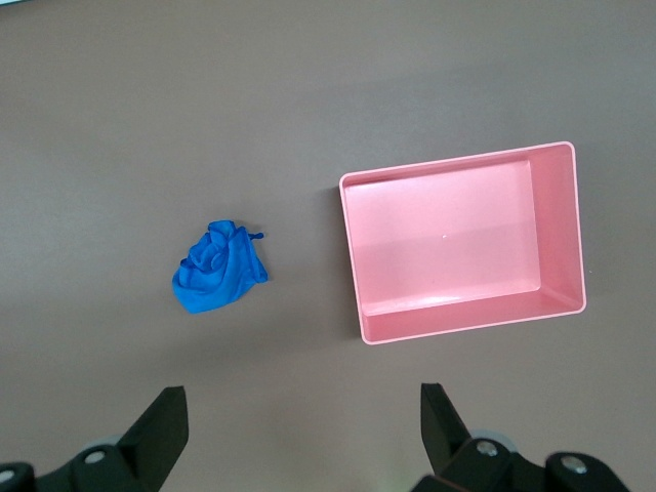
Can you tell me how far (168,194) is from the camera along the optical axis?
625mm

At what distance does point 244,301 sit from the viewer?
647 mm

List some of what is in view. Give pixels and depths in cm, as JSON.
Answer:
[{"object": "pink bin", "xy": [559, 231], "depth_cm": 57.9}]

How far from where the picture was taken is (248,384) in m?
0.664

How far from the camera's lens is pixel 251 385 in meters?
0.664

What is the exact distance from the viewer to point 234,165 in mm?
620

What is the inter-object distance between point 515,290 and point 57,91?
2.575ft

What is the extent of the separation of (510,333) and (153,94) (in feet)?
2.252

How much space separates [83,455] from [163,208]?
1.879 ft

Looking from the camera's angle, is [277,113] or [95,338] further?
[95,338]

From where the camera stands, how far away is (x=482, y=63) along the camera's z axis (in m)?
0.601

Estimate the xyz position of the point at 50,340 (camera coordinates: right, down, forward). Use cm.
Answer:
(-46.5, 15.5, 65.2)

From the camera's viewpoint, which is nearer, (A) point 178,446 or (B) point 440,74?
(A) point 178,446

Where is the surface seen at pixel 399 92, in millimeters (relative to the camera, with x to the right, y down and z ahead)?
(105, -237, 606)

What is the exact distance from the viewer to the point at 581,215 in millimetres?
629

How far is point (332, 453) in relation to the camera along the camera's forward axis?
67.9cm

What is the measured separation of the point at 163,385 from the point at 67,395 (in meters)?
0.165

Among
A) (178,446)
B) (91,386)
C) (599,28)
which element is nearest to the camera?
(178,446)
